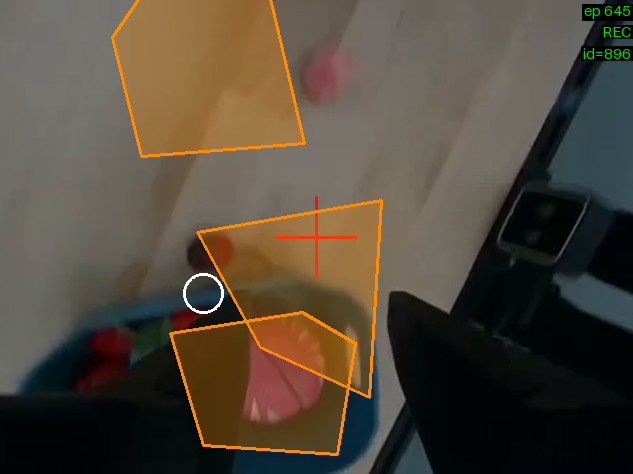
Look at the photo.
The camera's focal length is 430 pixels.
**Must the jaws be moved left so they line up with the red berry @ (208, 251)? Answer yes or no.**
Yes.

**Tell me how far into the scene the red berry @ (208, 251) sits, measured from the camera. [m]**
Approx. 0.216 m.

